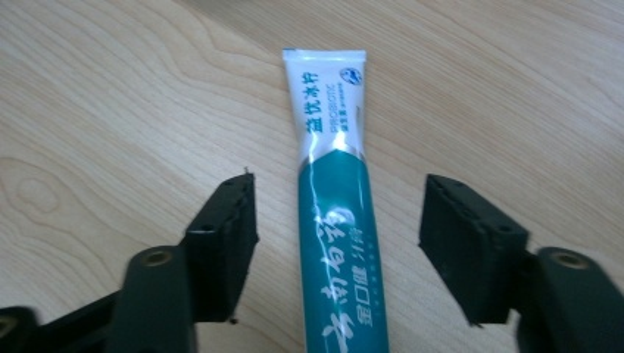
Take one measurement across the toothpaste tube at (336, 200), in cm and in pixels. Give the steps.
True size ~ 3.1 cm
Opposite edges: (299, 203), (369, 198)
Size in the image = sqrt((369 - 299)**2 + (203 - 198)**2) = 70 px
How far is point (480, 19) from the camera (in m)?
0.198
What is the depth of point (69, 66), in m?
0.181
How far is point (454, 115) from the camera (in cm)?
17.5
